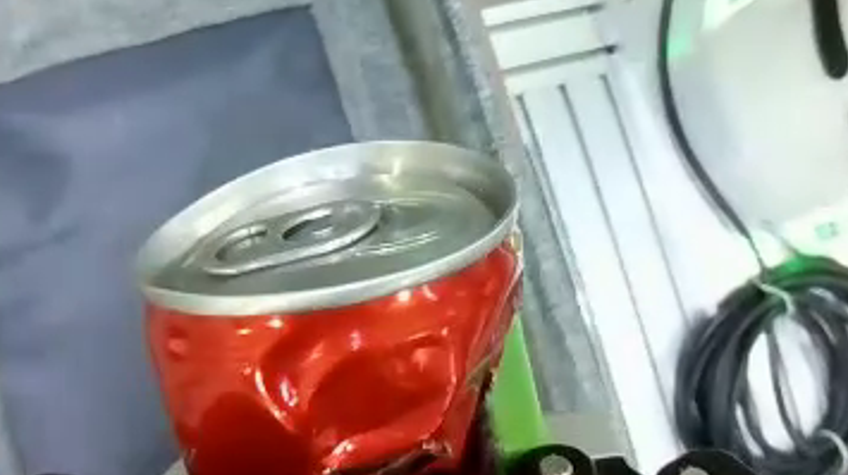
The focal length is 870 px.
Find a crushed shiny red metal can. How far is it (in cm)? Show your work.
Pixel: (333, 404)
Edges: (174, 427), (486, 406)
Size in the image = √((486 - 174)² + (427 - 406)²) = 313 px
True size ≈ 4.4 cm
Distance = focal length · true size / size in the image = 870 · 4.4 / 313 = 12.2 cm
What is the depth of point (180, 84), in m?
0.33
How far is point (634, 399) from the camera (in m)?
0.48
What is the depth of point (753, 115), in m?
0.46
